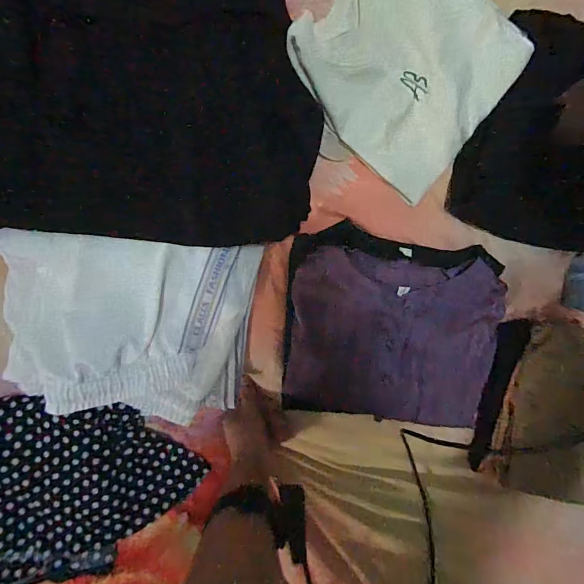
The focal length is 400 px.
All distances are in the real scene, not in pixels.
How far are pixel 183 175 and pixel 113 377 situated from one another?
240 millimetres

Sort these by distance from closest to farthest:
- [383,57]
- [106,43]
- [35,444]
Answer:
[106,43] → [383,57] → [35,444]

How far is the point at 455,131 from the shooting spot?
468 mm

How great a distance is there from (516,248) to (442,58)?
247 mm

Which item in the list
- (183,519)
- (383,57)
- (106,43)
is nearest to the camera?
(106,43)

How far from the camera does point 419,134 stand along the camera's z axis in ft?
1.54

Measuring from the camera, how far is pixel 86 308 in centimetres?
44.1

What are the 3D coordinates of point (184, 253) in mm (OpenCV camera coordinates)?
(-119, -45, 447)

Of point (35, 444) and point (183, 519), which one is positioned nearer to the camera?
point (35, 444)

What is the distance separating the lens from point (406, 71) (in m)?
0.44

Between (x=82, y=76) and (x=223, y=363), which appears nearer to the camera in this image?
(x=82, y=76)

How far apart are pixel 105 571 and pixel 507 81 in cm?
75.5

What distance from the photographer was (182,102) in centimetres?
39.4

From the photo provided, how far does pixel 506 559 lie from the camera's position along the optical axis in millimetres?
576

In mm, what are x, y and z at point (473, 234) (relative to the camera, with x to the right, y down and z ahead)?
(230, -75, 506)

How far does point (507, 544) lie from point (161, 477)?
0.47 meters

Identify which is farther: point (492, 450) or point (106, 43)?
point (492, 450)

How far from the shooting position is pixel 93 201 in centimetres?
41.6

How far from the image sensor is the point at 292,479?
0.56 meters

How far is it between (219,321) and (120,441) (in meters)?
0.19

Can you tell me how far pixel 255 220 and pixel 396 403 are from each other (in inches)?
11.24

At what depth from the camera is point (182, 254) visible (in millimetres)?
447

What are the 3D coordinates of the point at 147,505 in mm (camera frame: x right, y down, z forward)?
(-179, 261, 529)
